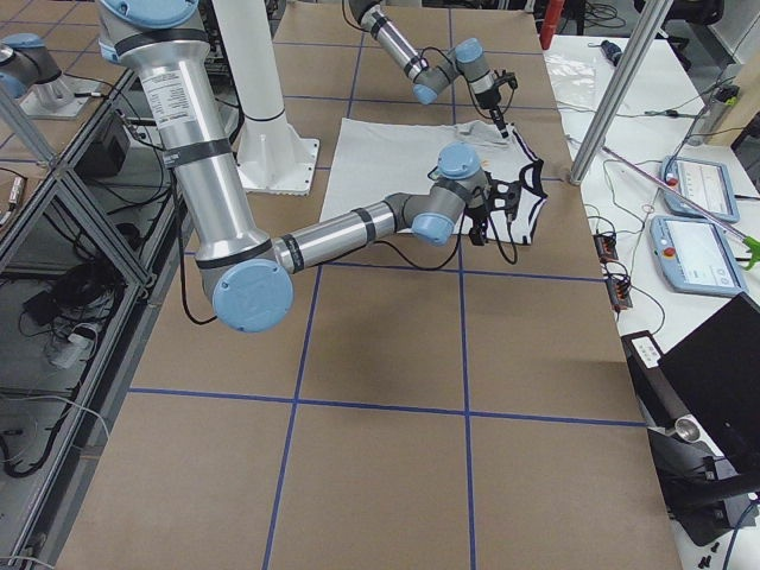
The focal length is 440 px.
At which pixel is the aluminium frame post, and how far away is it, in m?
(631, 71), 1.117 m
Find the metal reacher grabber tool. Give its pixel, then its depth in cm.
(748, 244), 133.7 cm
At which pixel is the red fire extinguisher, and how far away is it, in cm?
(550, 18), 203.0 cm
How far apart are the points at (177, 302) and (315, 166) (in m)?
0.618
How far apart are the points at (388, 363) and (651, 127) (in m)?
1.540
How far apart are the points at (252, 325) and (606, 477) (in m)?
0.805
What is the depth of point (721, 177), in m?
1.594
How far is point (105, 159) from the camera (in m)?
2.444
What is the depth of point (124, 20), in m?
0.522
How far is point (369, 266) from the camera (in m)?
1.249
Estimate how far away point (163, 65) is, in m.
0.556
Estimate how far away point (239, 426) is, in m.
0.990
